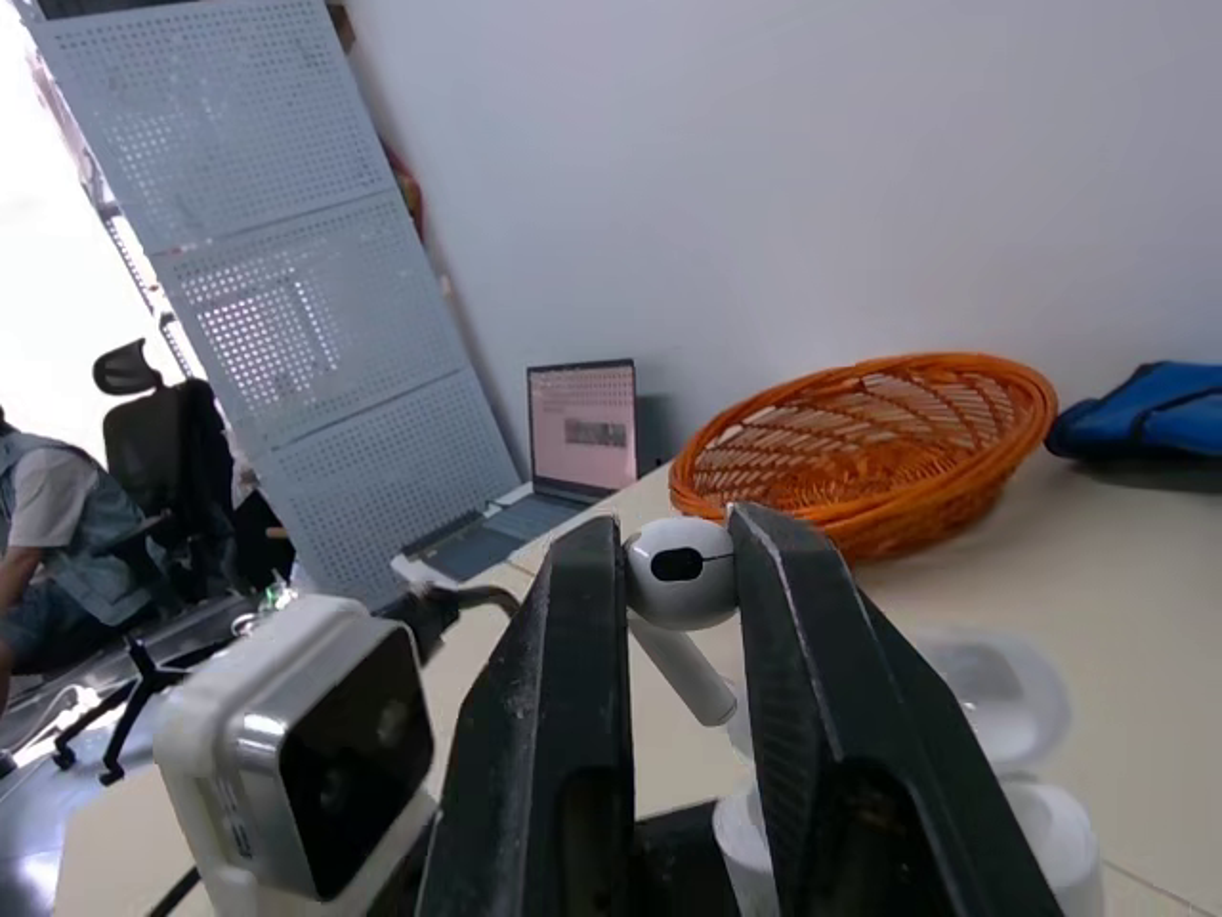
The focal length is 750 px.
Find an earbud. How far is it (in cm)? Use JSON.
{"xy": [680, 558], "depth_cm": 9.9}
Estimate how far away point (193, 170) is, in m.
1.193
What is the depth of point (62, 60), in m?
1.097
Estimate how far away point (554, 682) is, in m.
0.066
